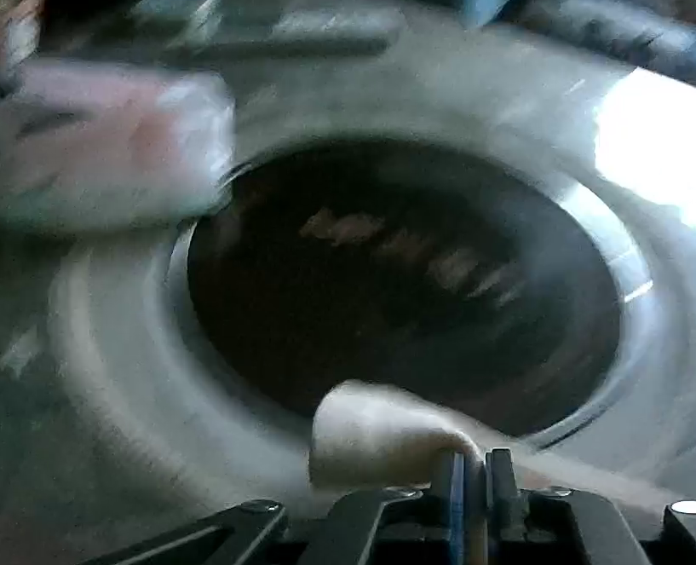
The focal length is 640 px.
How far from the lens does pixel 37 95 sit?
0.294 m

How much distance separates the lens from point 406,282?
0.295 m

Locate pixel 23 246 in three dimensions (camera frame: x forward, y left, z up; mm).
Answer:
(296, 169, 19)

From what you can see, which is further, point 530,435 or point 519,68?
point 519,68

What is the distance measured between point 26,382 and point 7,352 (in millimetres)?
21

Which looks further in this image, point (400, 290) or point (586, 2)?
point (586, 2)

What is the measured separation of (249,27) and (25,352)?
0.332m

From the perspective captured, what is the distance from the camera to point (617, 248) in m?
0.321

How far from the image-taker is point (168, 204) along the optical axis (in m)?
0.310

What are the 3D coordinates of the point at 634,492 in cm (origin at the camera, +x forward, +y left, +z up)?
(21.2, -10.6, -8.0)

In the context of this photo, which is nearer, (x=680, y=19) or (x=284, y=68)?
(x=284, y=68)

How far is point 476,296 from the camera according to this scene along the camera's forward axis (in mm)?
290

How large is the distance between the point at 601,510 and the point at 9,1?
0.498 metres

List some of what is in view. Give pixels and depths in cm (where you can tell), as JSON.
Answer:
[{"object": "pale tissue pack", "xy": [104, 155], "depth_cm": 29.6}, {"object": "cream sleeve", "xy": [376, 432]}, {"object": "table", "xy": [2, 377], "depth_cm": 23.8}]

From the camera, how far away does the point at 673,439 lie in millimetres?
230

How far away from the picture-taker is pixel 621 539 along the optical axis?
0.082 metres

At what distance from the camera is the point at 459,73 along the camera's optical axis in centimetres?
46.5

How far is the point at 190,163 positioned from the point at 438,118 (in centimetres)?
17.8
